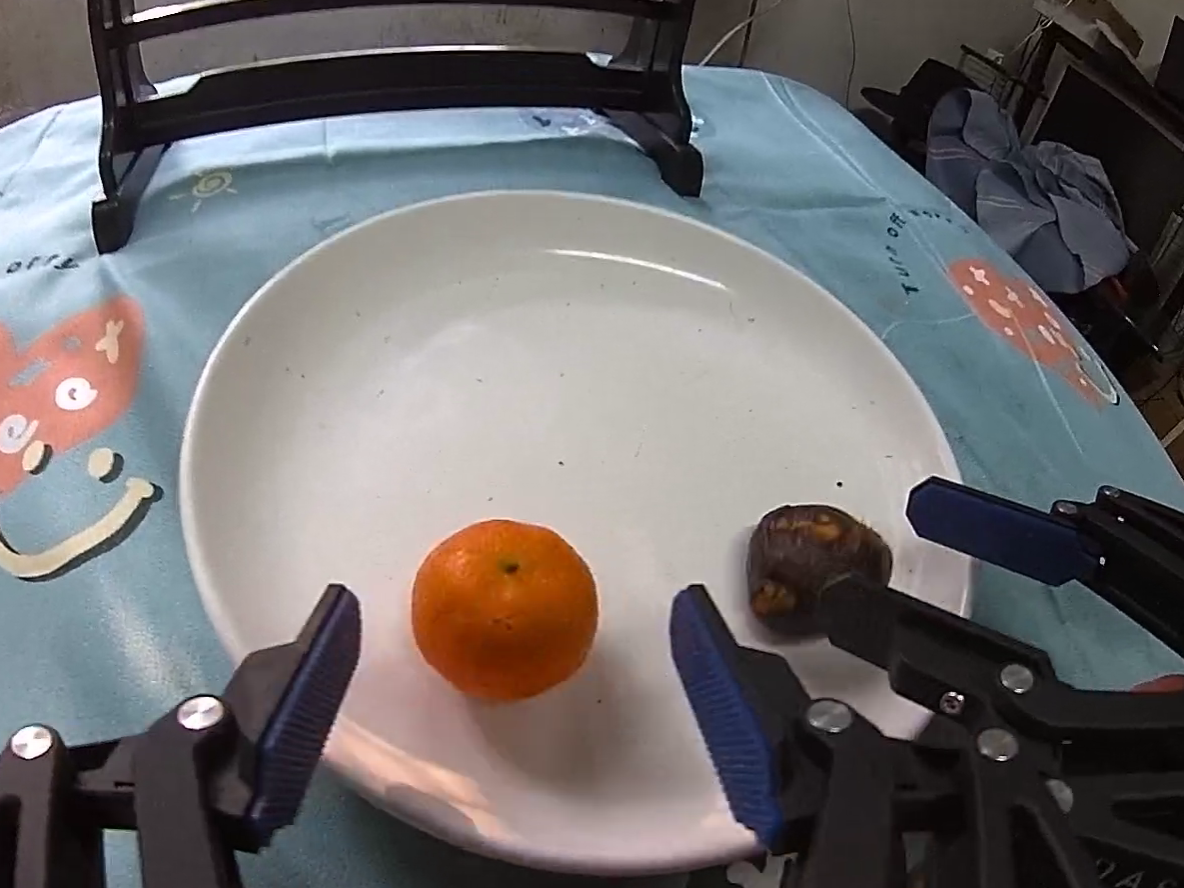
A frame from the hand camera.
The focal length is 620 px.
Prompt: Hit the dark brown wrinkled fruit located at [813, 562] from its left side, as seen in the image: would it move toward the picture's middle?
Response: no

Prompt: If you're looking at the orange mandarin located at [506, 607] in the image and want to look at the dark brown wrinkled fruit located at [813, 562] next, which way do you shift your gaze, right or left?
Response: right

